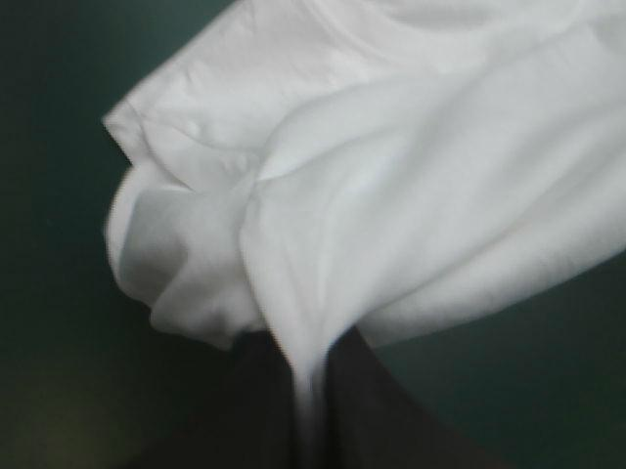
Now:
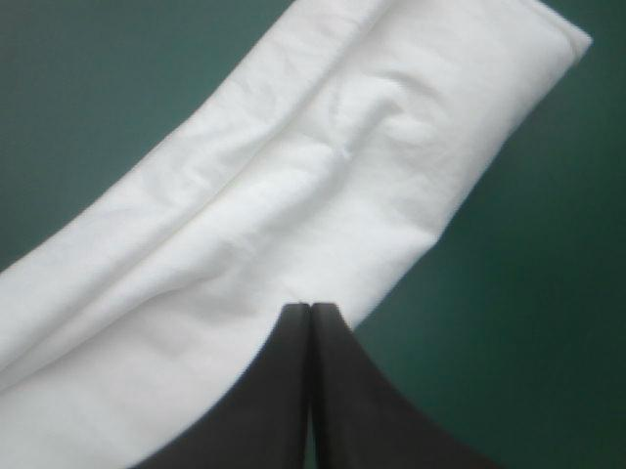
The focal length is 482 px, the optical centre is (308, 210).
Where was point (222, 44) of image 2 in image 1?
out of view
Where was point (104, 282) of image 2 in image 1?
out of view
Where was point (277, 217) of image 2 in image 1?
out of view
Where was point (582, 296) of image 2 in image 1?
out of view
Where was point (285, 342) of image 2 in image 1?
on the gripper
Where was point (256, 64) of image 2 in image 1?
out of view
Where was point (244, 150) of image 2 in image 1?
out of view
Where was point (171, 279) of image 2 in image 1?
out of view
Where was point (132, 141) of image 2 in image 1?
out of view
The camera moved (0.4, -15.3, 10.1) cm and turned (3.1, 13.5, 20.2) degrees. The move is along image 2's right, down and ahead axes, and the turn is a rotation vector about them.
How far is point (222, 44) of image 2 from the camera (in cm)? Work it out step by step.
Same point in image 1: out of view, so can't triangulate
Depth by eye ≈ 23.5 cm
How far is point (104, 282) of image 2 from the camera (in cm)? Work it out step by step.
Same point in image 1: out of view, so can't triangulate
Depth by eye ≈ 19.1 cm
